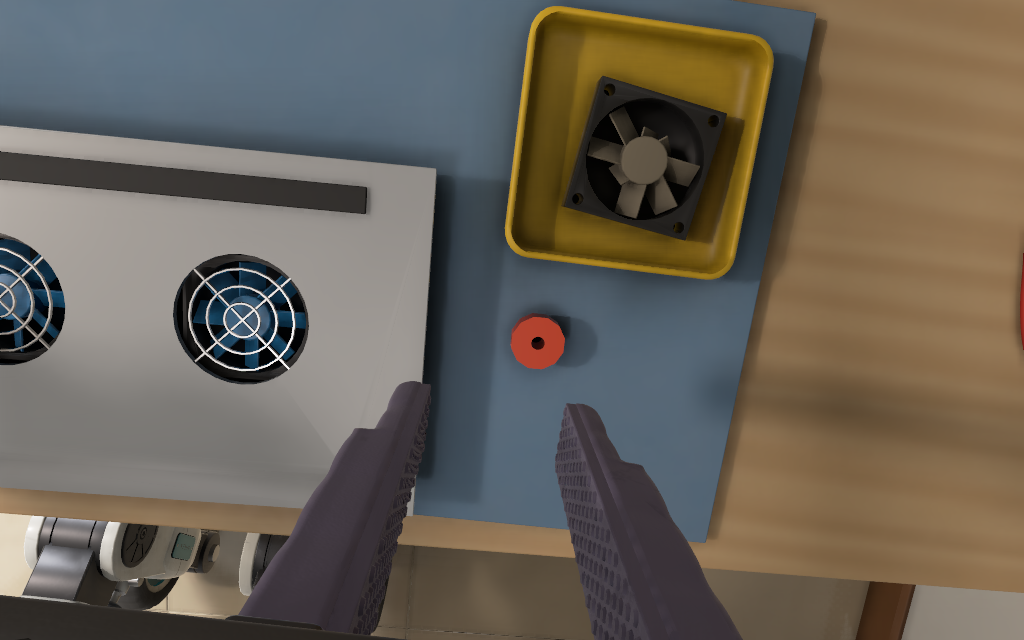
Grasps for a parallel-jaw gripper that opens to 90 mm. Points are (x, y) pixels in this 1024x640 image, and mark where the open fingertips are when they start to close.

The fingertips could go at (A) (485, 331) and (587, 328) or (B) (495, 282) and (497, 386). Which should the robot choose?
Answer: A

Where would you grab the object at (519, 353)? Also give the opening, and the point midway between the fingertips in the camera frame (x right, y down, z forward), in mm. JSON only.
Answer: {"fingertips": [[492, 351], [581, 323]], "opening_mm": 48, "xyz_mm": [13, 9, 306]}

